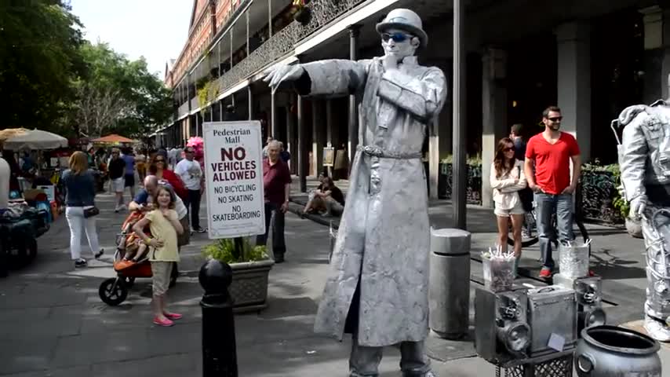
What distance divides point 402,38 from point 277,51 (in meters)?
17.1

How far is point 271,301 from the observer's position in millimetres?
6555

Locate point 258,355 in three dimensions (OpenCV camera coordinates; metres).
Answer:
(-0.62, 1.34, 4.85)

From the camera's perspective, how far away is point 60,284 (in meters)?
7.56

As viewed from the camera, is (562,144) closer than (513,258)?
No

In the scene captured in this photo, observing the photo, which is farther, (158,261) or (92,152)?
(92,152)

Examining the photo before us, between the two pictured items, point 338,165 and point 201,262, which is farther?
point 338,165

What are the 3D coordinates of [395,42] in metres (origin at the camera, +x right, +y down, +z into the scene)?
(0.35, -0.84, 3.48)

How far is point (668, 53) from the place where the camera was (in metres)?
9.49

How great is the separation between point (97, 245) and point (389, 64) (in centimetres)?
699

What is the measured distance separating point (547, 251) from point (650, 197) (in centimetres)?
217

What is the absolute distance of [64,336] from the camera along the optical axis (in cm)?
541

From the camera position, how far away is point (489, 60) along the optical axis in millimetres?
13781

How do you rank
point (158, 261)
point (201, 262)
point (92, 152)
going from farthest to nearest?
1. point (92, 152)
2. point (201, 262)
3. point (158, 261)

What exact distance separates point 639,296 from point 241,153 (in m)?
4.29

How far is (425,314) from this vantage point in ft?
11.3

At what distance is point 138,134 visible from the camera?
7738 cm

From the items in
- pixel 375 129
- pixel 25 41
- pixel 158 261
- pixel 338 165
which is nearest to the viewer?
pixel 375 129

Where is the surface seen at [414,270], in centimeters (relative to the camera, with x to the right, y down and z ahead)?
(45, 46, 340)

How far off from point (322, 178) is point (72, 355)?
9262 mm

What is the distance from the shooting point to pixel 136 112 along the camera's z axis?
69.6 meters

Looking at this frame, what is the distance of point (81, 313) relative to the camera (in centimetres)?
619

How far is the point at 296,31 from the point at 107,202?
25.9 feet
